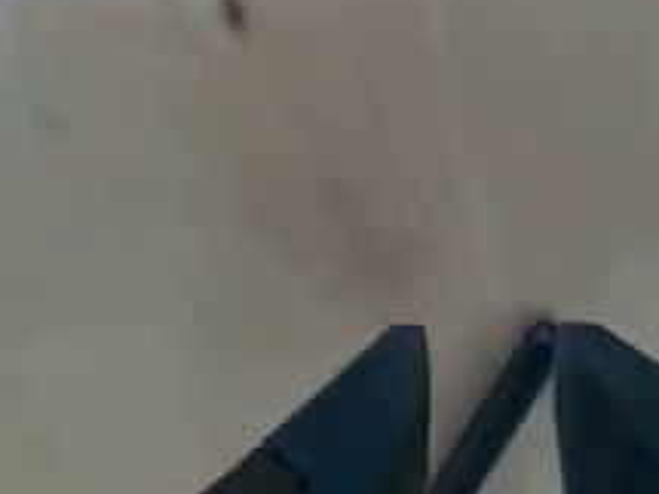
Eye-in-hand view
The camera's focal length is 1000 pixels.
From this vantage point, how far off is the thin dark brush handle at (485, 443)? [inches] Roughly 5.1 in from the viewpoint.
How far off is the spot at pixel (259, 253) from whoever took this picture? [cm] Approximately 12.1 cm.
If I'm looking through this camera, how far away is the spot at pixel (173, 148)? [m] Close to 0.116 m.
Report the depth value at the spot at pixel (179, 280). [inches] Maybe 4.9 in.
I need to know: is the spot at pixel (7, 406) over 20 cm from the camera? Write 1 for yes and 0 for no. 0
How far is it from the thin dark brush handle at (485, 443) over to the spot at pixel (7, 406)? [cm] Roughly 6.2 cm.
